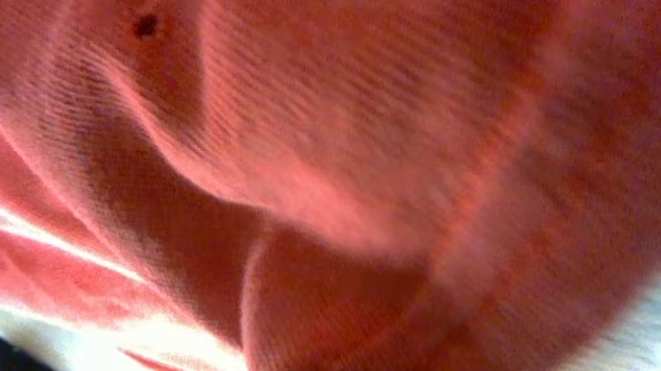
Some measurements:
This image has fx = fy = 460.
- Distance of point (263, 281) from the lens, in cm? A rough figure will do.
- 8 cm or so.
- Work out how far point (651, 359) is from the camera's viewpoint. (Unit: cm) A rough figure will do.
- It's about 6 cm away.
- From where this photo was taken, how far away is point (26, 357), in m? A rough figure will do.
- The camera is 0.47 m from point (26, 357).
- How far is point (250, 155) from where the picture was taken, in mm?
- 68 mm.
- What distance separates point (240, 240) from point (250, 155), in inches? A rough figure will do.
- I'd say 1 in.
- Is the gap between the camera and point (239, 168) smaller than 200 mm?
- Yes.
